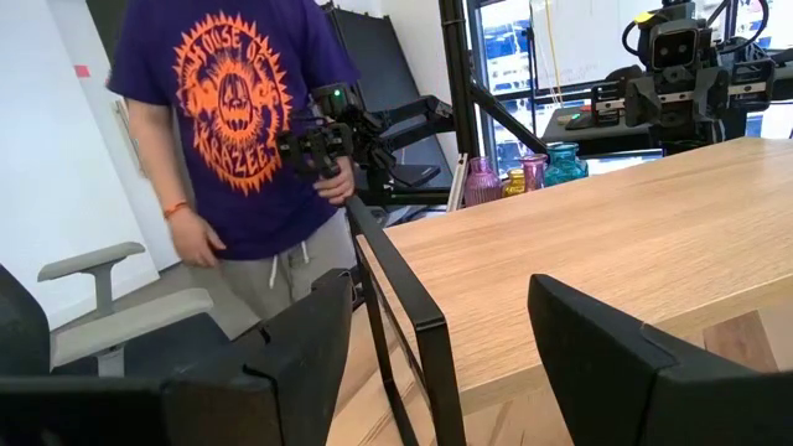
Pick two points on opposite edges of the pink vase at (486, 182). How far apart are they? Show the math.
Real span ≈ 5.4 cm
Edges: (466, 182), (499, 182)
Span in the image = 499 − 466 = 33 px
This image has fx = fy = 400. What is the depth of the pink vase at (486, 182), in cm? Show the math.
Depth = focal length × real span ÷ span in the image = 400 × 5.4 ÷ 33 = 65.5 cm
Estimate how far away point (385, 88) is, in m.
3.281
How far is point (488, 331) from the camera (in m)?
0.174
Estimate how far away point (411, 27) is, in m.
3.410
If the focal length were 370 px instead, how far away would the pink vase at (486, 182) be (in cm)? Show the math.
Depth = focal length × real span ÷ span in the image = 370 × 5.4 ÷ 33 = 60.5 cm
